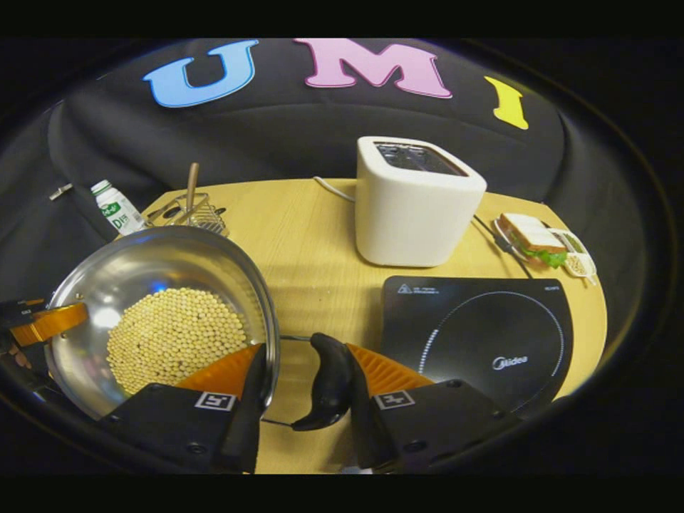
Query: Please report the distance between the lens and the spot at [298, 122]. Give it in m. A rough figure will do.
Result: 0.45 m or so.
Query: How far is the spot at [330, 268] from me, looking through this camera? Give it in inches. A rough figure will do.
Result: The spot at [330, 268] sits about 12 in away.
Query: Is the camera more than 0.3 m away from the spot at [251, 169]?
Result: Yes
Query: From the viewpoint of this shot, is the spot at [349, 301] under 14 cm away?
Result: No
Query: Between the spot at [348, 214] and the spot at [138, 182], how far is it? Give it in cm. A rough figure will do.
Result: Just about 77 cm.
